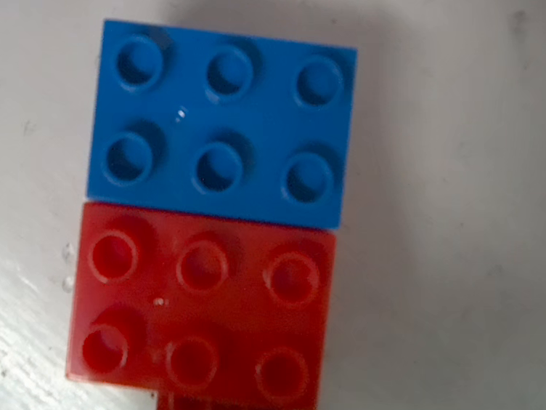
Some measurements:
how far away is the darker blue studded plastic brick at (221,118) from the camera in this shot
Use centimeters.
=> 9.5 centimeters.
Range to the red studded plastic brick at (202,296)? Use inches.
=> It's roughly 3.8 inches from the lens.
